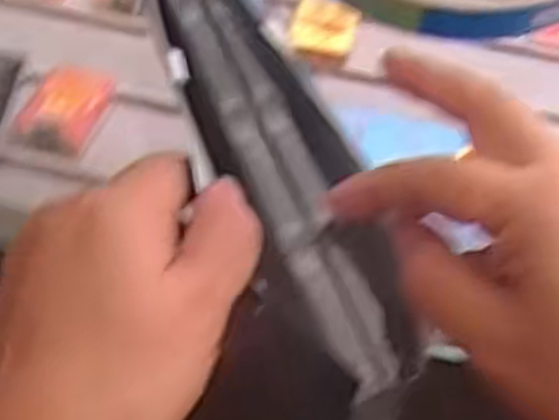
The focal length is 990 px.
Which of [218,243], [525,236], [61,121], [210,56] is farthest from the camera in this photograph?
[61,121]

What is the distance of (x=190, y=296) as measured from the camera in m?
0.290

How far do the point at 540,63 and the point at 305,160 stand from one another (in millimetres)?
616

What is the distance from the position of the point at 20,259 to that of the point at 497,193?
0.142m

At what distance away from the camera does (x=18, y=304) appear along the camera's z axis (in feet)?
0.950

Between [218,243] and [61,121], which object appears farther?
[61,121]

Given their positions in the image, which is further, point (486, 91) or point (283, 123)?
point (283, 123)

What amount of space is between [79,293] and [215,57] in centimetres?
12.5

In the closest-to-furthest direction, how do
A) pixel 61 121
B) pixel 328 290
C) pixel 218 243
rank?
pixel 218 243 → pixel 328 290 → pixel 61 121

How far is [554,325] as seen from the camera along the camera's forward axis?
269mm

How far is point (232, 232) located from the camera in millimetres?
306

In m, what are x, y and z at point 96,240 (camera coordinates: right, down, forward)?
(-0.053, 0.009, 0.287)

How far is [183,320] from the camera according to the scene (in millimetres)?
286

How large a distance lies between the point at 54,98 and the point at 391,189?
18.71 inches

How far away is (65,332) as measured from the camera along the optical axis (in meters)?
0.277

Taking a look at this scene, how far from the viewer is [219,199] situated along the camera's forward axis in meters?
0.322

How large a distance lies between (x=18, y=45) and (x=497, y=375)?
61.3cm

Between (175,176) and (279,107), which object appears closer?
(175,176)

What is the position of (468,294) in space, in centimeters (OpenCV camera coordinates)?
(5.5, 2.4, 29.1)

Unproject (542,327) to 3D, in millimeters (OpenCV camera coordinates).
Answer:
(71, 32, 271)

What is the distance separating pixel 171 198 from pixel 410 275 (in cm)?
7.9

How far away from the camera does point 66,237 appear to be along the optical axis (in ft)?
0.946

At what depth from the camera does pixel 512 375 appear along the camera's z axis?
0.902ft
